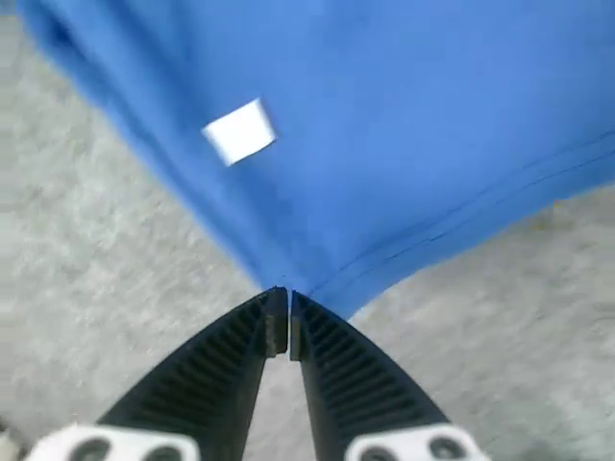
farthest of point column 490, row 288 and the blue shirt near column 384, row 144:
point column 490, row 288
